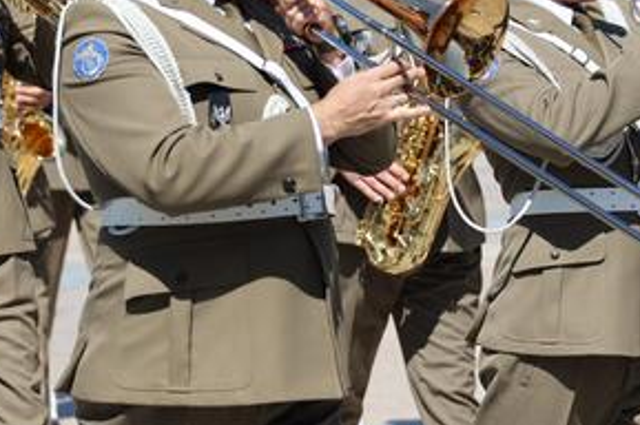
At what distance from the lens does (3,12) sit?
1240 centimetres

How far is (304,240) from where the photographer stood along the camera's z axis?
358 inches

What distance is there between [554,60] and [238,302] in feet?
5.42

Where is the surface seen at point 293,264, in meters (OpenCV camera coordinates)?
(-0.06, 0.11, 9.04)

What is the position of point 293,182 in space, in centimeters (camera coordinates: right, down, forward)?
(-5, -6, 874)

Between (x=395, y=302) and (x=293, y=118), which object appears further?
(x=395, y=302)

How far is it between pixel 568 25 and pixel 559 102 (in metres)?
0.40

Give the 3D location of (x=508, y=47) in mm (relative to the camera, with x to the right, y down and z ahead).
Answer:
(453, -397, 10341)

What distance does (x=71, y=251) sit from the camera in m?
27.7

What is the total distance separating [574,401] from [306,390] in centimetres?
152

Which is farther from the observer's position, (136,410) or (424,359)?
(424,359)

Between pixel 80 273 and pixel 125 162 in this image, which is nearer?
pixel 125 162

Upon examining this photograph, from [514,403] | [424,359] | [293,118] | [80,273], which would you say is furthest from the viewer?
[80,273]

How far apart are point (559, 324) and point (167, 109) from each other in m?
1.74

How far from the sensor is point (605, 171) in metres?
9.85

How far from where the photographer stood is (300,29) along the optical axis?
917cm

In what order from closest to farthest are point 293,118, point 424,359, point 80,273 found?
point 293,118, point 424,359, point 80,273

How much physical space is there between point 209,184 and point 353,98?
34 cm

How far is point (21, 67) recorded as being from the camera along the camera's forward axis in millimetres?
12685

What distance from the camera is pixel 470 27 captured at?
366 inches

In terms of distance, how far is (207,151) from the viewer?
864cm

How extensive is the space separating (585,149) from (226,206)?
1634mm

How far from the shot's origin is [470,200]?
1405 cm
